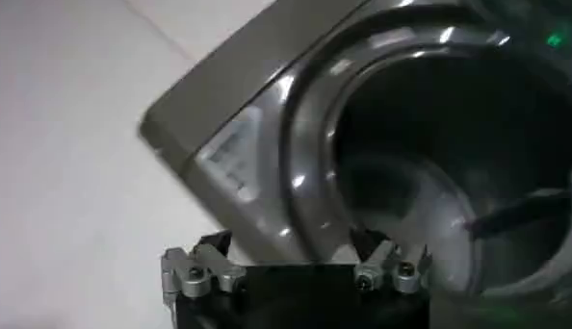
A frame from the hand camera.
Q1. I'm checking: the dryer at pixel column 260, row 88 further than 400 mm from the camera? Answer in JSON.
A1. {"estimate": true}

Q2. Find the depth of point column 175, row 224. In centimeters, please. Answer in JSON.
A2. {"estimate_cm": 135}

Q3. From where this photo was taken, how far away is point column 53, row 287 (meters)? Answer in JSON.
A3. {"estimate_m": 1.27}

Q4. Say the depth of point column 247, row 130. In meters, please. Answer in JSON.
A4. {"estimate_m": 0.51}

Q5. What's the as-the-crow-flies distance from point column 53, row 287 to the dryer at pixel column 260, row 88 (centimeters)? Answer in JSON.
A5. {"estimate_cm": 132}

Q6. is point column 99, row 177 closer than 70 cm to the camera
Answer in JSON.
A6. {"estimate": false}

